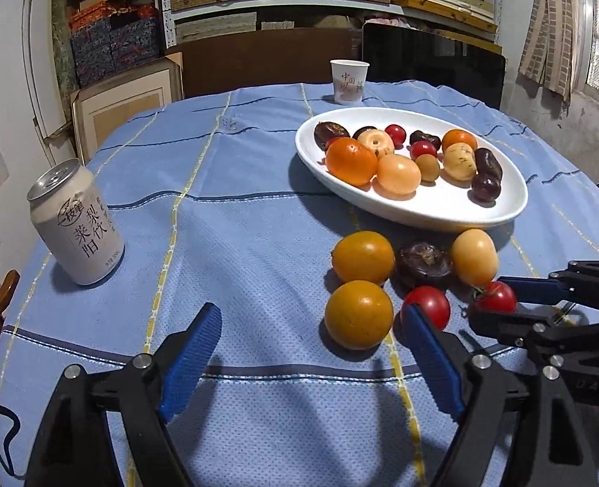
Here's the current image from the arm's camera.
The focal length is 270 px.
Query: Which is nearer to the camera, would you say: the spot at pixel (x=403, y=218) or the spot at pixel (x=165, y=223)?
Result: It's the spot at pixel (x=403, y=218).
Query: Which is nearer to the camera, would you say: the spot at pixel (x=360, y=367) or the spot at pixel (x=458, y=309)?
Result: It's the spot at pixel (x=360, y=367).
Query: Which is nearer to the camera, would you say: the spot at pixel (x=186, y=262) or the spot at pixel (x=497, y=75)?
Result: It's the spot at pixel (x=186, y=262).
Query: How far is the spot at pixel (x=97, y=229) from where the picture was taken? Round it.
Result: The spot at pixel (x=97, y=229) sits about 6 inches away.
